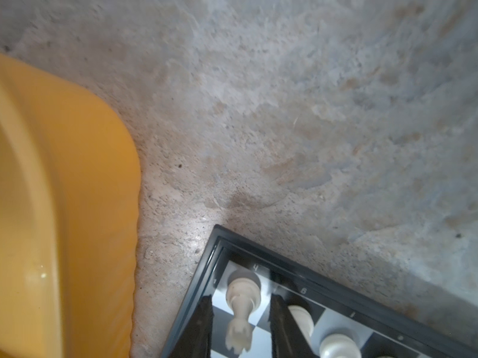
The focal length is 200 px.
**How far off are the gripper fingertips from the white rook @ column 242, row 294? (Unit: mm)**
Around 6 mm

